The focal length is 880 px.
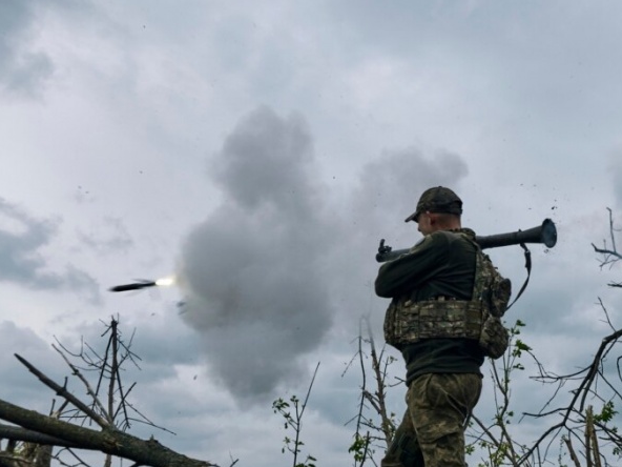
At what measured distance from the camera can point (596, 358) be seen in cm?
658

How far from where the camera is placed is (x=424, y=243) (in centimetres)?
591

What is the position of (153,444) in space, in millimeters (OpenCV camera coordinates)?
(-709, 968, 4289)

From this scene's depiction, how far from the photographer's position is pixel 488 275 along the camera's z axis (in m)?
6.03

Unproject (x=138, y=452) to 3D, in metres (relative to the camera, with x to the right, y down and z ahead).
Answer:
(-0.76, 0.98, 4.21)

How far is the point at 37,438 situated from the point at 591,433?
7.87 ft

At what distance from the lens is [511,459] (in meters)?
7.19

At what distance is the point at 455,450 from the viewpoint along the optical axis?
223 inches

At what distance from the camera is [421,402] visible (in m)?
5.78

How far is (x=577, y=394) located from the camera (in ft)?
21.6

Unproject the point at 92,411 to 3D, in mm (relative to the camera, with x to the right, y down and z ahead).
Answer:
(-1002, 825, 4360)

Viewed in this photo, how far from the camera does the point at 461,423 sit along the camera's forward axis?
578cm

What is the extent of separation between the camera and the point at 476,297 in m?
5.87
